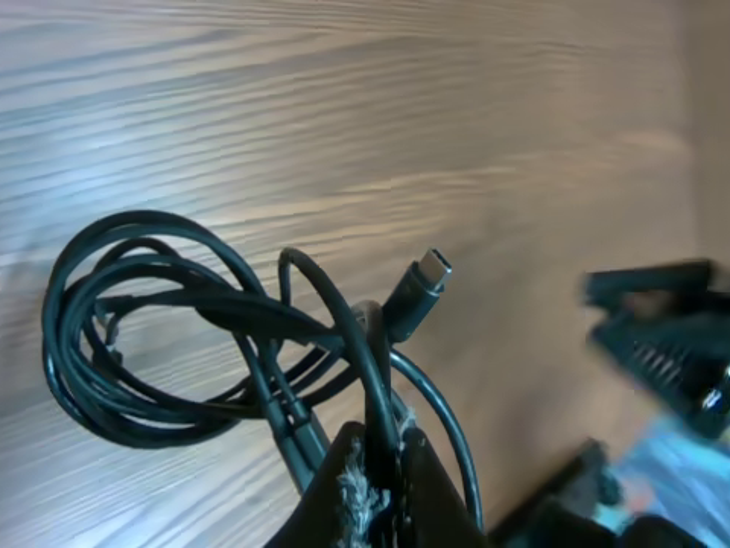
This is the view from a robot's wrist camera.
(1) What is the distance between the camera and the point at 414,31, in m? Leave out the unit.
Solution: 0.437
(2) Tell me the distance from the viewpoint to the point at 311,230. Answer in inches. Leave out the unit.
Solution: 14.9
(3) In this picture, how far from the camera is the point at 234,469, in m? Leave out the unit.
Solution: 0.345
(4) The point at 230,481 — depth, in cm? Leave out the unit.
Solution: 34.3
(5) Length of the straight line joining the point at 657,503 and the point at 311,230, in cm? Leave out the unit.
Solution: 113.2
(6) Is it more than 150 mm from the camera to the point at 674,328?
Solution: yep
